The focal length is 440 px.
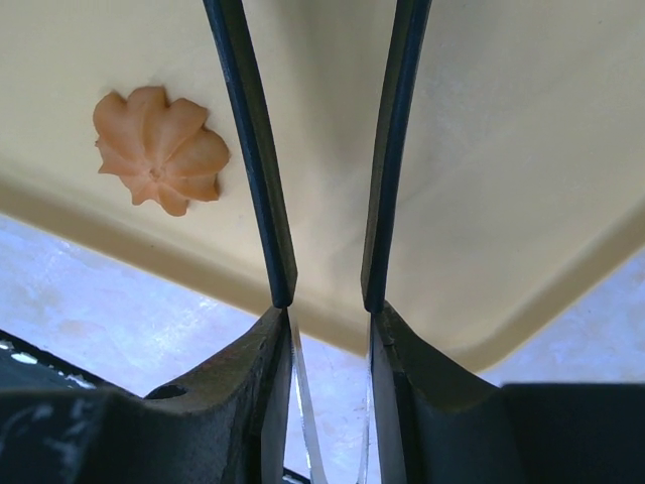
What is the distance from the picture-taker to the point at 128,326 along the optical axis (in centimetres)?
22.3

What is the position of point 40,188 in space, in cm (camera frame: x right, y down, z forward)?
(-10.2, -2.0, 16.3)

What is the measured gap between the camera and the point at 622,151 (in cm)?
14.7

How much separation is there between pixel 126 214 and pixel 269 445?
0.115 meters

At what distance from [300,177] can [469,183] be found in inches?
2.40

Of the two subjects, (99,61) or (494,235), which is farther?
(494,235)

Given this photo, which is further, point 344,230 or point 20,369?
point 20,369

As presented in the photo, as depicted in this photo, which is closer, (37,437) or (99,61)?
(37,437)

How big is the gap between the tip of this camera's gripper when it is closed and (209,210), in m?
0.061

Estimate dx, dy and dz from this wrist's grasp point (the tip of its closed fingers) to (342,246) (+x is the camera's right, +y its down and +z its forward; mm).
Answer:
(3, -20, 26)

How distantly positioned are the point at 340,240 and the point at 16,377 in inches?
8.14

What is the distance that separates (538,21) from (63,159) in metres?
0.162

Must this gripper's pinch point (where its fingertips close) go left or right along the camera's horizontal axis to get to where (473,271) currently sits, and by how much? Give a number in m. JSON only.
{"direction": "right", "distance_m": 0.059}

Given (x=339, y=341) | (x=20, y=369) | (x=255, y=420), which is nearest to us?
(x=255, y=420)

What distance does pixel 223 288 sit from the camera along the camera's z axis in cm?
18.0

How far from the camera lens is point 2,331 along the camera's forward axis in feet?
0.755

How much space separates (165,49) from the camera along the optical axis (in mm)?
133

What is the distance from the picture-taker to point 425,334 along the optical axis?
0.660 ft

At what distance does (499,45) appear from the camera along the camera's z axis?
0.422 ft

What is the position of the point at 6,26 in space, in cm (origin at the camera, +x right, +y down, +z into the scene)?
(-9.2, -6.3, 13.2)

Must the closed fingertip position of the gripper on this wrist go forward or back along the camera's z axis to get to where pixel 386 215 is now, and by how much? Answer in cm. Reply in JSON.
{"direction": "back", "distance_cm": 2.9}

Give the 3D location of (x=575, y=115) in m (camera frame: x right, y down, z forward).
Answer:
(0.084, -0.042, 0.140)

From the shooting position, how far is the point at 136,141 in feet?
0.456

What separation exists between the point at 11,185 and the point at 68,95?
44mm

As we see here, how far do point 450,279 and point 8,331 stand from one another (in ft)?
0.725

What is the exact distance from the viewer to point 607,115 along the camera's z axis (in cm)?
13.9

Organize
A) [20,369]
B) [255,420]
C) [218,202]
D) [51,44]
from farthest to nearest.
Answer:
1. [20,369]
2. [218,202]
3. [51,44]
4. [255,420]
